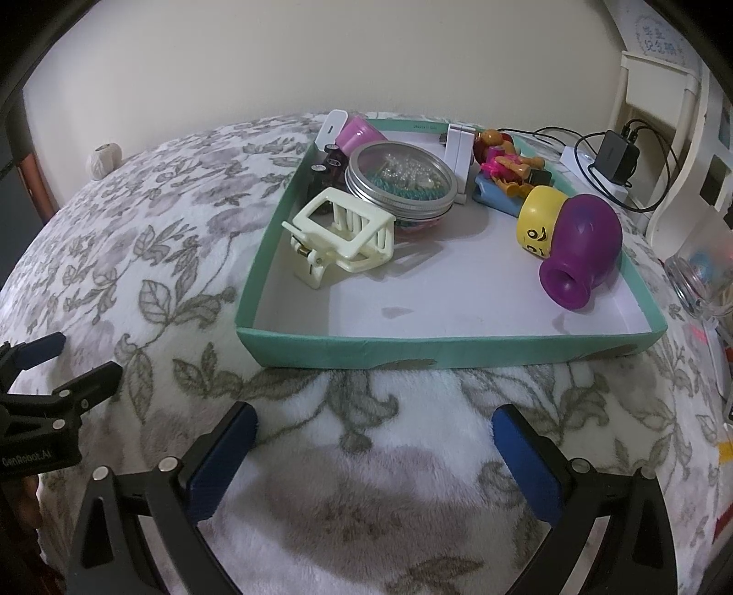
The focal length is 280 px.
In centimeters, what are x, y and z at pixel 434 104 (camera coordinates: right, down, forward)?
(11.3, -39.6, 38.8)

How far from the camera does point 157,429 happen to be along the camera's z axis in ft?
0.329

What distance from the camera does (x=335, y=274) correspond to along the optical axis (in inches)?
5.98

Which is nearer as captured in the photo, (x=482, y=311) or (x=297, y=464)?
(x=297, y=464)

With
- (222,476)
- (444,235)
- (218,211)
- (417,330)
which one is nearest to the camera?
(222,476)

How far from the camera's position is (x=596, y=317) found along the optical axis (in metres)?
0.136

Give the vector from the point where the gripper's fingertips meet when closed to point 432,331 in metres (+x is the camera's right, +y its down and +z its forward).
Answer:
(0.028, -0.032, 0.002)

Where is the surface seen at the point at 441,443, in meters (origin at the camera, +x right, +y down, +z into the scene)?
(0.028, 0.048, 0.102)

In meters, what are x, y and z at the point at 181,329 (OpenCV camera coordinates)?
(-0.108, 0.004, 0.134)

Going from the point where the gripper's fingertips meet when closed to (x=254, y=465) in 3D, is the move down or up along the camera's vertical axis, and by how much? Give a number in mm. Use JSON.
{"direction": "down", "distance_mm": 21}

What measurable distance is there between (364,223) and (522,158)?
0.141m

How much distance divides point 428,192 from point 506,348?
0.326 feet

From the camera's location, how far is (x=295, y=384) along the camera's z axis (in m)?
0.118

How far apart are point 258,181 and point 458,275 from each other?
20.7cm

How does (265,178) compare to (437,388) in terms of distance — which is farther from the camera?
(265,178)

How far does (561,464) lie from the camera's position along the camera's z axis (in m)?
0.061

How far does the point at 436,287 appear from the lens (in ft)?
0.482

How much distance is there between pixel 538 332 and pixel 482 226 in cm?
8.9

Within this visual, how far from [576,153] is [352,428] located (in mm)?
437

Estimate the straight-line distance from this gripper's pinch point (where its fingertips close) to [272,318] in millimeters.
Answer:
64

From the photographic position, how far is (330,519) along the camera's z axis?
0.278ft

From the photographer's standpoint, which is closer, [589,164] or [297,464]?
[297,464]

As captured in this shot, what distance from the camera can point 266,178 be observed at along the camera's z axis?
0.771 ft

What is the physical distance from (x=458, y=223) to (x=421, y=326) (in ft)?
0.306

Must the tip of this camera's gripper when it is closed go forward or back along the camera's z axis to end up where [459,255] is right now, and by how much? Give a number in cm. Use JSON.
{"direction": "forward", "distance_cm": 3.3}

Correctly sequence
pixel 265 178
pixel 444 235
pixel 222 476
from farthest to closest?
pixel 265 178
pixel 444 235
pixel 222 476

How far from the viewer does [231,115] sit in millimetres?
432
